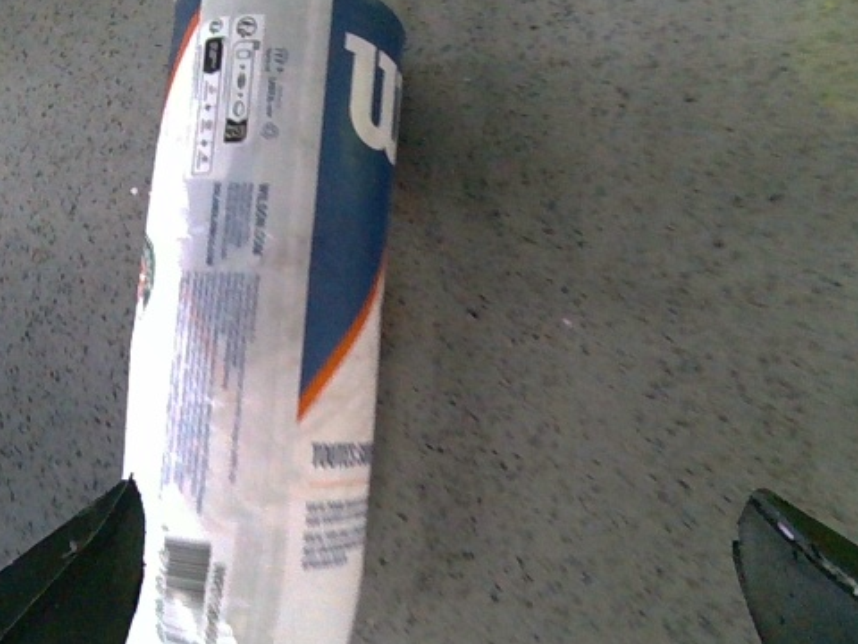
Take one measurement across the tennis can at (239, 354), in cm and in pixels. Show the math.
True size ≈ 7.1 cm
Edge pixels: (130, 346), (378, 366)
Size in pixels = √((378 − 130)² + (366 − 346)²) = 249 px
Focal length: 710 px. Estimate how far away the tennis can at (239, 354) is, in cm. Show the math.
Depth = focal length × true size / size in pixels = 710 × 7.1 / 249 = 20.2 cm
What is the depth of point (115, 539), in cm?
8.9
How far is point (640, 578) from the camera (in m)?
0.214
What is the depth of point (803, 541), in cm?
8.6
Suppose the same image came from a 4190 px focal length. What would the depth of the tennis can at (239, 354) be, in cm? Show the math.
Depth = focal length × true size / size in pixels = 4190 × 7.1 / 249 = 119.5 cm
